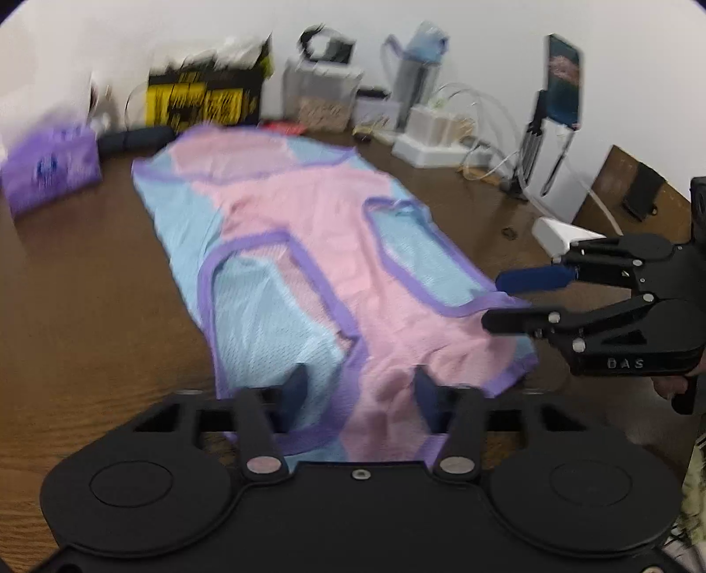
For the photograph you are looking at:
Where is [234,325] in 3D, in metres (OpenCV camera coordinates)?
(-0.080, 0.021, 0.196)

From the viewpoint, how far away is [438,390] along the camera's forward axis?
0.335 ft

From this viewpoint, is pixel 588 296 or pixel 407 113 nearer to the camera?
pixel 588 296

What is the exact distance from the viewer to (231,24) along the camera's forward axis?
15.36 inches

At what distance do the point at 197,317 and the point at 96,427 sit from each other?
9.8cm

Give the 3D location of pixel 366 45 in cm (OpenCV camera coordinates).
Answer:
(0.9, -48.6, 52.3)

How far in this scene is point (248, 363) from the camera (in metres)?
0.179

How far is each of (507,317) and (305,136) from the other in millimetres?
446

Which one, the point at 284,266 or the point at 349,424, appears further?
the point at 284,266

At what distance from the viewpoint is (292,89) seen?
0.481 m

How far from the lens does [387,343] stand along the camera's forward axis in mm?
207

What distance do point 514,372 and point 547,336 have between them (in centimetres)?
4.7

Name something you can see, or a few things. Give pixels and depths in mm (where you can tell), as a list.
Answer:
- dark brown wooden tabletop [88, 318]: 171 mm
- black stand [532, 136]: 447 mm
- white power strip [435, 152]: 477 mm
- purple tissue pack [51, 172]

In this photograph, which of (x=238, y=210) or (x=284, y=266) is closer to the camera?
(x=284, y=266)

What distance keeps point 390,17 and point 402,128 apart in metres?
0.251

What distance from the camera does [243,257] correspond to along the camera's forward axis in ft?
0.790

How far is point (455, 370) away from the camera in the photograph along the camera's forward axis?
0.199 m

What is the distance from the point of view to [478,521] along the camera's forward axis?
4.4cm
